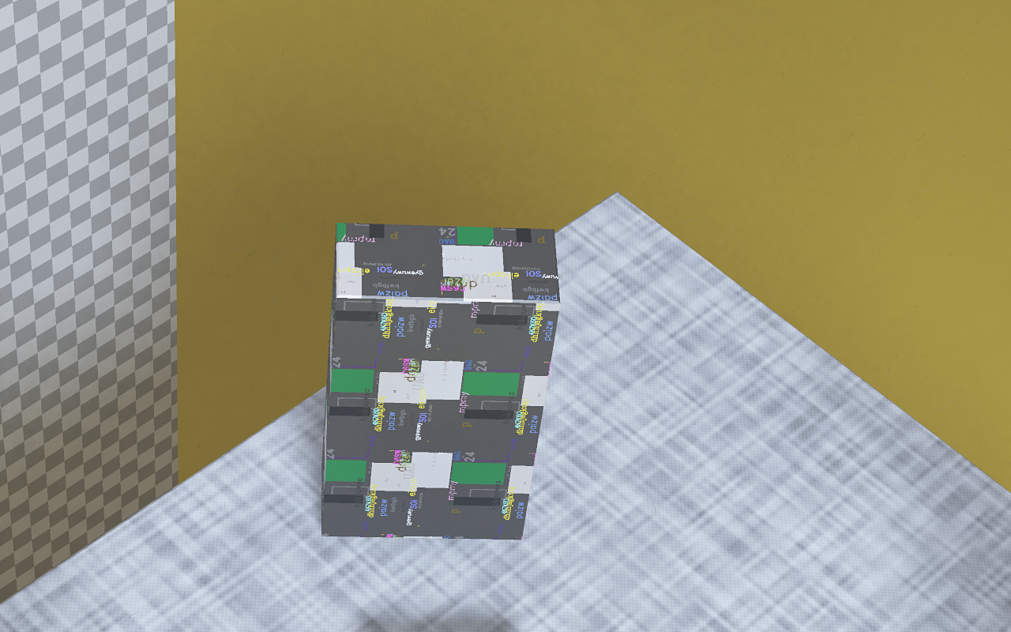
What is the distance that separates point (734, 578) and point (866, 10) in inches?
62.29

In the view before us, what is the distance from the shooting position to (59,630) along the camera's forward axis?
1.060 meters

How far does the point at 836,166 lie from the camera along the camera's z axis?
2.449 meters

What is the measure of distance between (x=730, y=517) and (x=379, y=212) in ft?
4.107

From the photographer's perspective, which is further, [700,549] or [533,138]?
[533,138]

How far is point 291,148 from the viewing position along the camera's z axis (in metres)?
2.396

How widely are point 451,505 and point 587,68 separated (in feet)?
4.787

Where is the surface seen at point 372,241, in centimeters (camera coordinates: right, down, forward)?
(-5.3, -3.0, 100.8)

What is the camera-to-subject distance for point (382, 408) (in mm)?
1040

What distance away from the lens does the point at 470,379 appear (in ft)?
3.373

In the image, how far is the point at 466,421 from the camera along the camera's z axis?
1048 millimetres

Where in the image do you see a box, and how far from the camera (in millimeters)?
(436, 379), 1027 millimeters

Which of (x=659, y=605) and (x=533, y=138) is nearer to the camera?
(x=659, y=605)

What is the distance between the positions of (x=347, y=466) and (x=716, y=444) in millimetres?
189

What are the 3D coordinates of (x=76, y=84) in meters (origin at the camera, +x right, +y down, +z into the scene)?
(-0.255, -0.138, 1.494)

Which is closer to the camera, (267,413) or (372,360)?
(372,360)

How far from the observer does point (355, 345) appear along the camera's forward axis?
100.9cm

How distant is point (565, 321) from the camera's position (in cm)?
120.2
